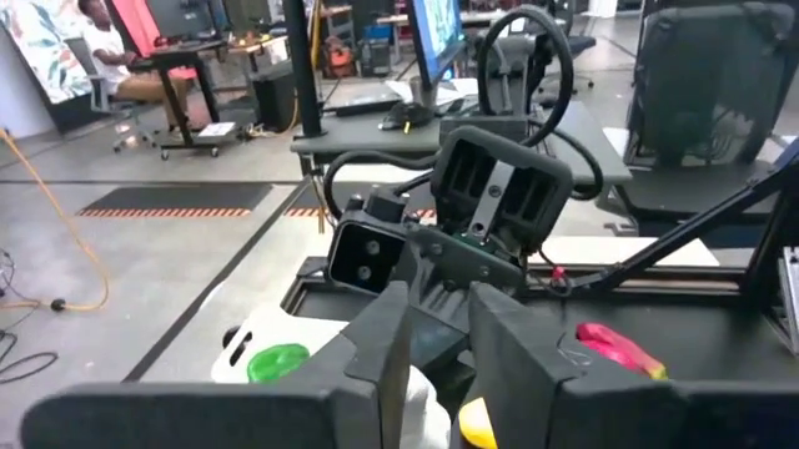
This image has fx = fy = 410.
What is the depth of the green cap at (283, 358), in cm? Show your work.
True size ≈ 7.4 cm
Edges: (248, 374), (306, 349)
Size in pixels = √((306 − 248)² + (374 − 349)²) = 63 px
Depth = focal length × true size / size in pixels = 410 × 7.4 / 63 = 48.2 cm
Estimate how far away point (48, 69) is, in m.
4.50
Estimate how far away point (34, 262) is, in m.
2.63
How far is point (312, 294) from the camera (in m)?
0.72
